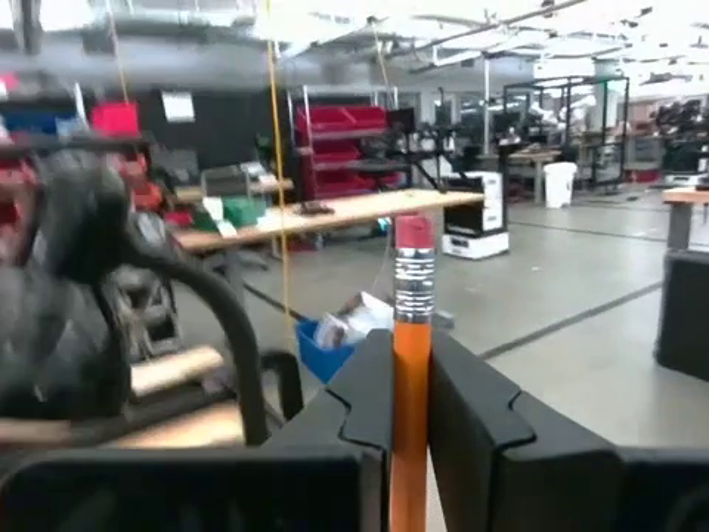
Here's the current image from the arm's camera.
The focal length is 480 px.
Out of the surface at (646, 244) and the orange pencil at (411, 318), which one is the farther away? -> The surface at (646, 244).
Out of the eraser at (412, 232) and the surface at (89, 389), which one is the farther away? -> The surface at (89, 389).
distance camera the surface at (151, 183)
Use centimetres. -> 200.8cm.
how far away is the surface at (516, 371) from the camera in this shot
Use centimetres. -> 230.0cm.
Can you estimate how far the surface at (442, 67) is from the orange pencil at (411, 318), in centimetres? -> 571.1cm.
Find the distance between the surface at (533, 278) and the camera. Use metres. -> 3.582m.
